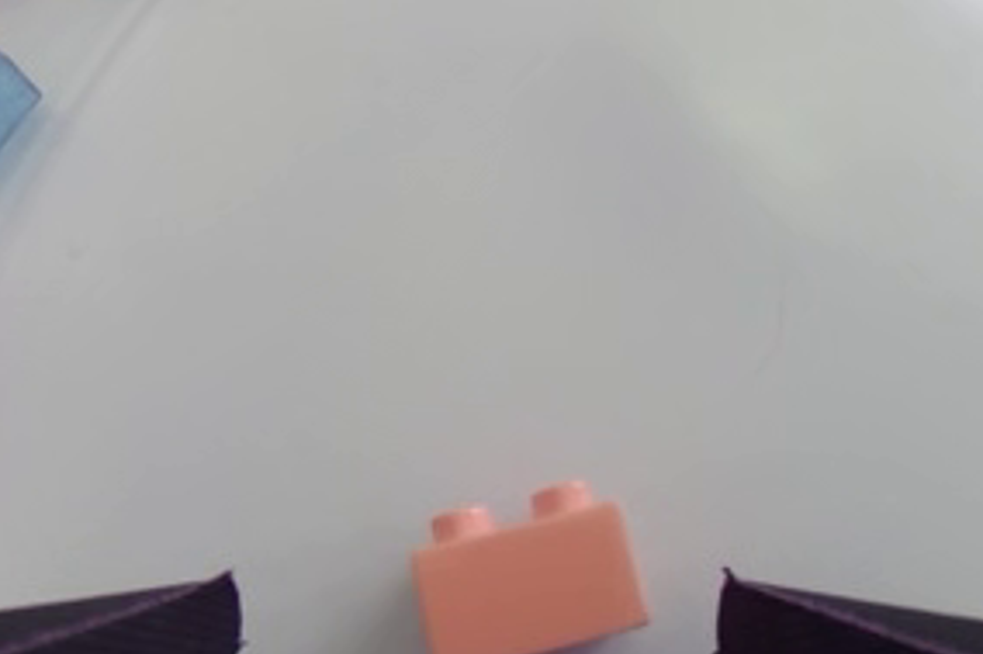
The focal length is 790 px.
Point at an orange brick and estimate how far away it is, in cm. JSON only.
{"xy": [534, 583], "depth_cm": 11.0}
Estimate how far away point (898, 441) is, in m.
0.140
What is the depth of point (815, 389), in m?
0.144
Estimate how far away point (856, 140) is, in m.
0.156
